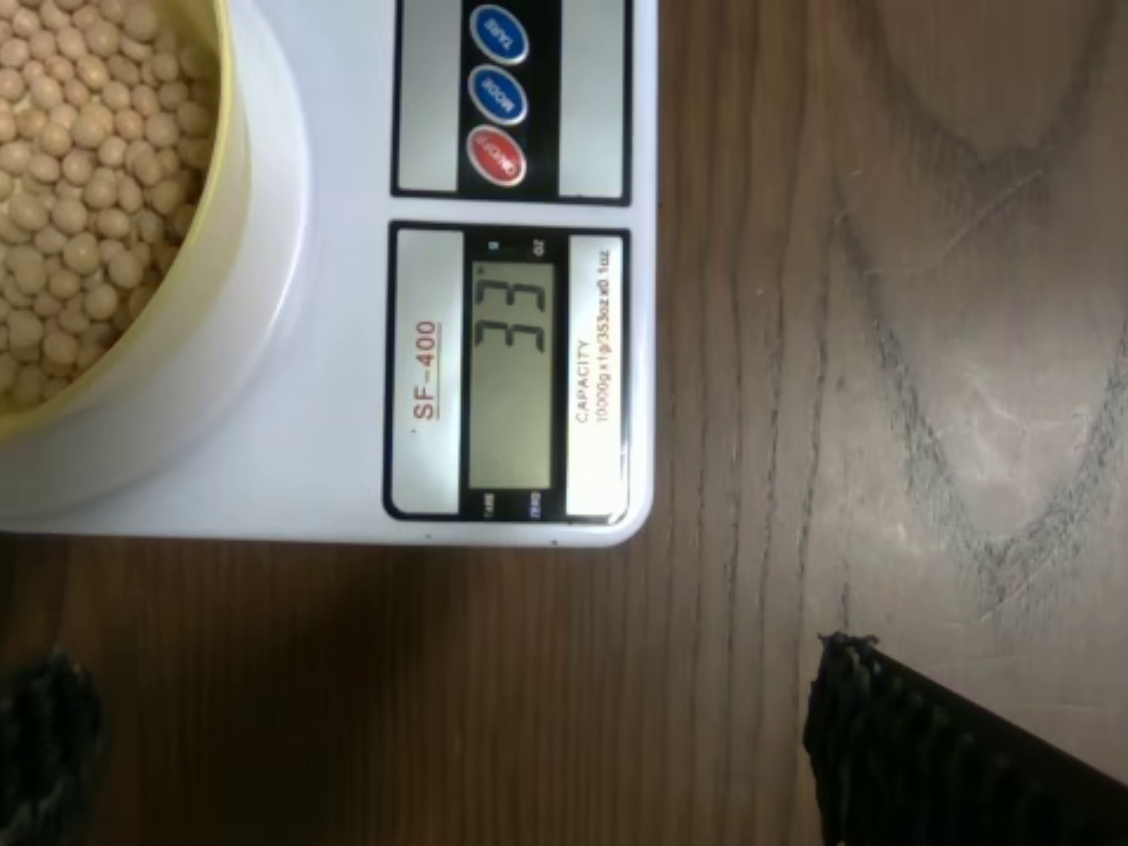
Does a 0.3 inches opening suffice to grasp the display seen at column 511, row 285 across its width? No
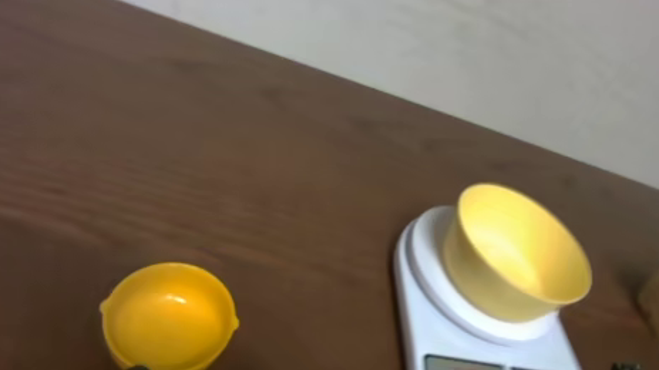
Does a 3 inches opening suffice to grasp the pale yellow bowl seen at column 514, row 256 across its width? No
